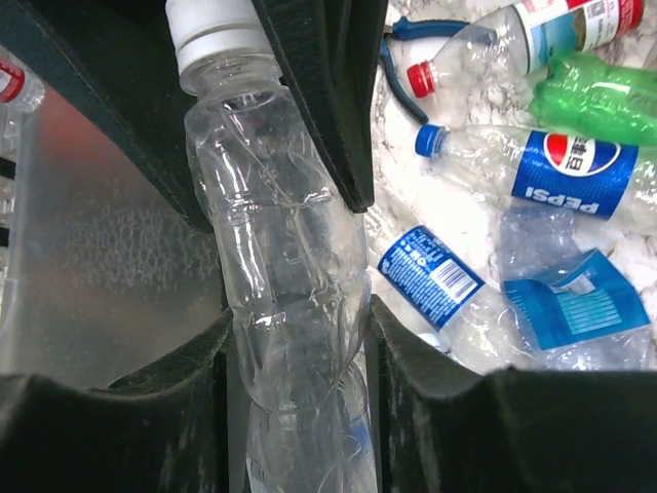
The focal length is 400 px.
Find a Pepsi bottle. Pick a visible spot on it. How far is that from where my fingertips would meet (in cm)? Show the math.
Where the fingertips would meet: pixel (315, 302), depth ~ 14.9 cm
Pepsi bottle: pixel (606, 180), depth ~ 29.8 cm
Forward = object depth - fingertip depth = 29.8 - 14.9 = 14.9 cm
Right of the fingertips ~ 21.2 cm
Down from the fingertips ~ -7.1 cm
Straight-line distance = sqrt(forward**2 + right**2 + down**2) = sqrt(14.9**2 + 21.2**2 + (-7.1)**2) = 26.9 cm
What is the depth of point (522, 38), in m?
0.350
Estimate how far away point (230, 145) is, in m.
0.110
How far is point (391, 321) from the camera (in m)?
0.110
